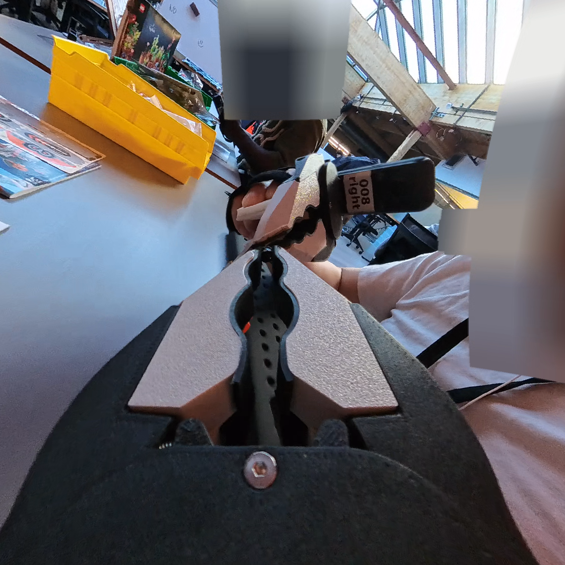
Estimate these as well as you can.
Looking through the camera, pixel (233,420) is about 236 millimetres away.
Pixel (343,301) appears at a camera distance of 98 millimetres.
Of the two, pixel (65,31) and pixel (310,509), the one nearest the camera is pixel (310,509).
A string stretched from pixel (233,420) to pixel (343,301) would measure 187 millimetres.
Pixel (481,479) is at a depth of 55 millimetres.
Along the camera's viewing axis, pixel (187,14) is 2936 millimetres out.
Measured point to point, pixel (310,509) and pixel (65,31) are 5644 millimetres apart.
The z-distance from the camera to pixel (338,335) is 84 millimetres.
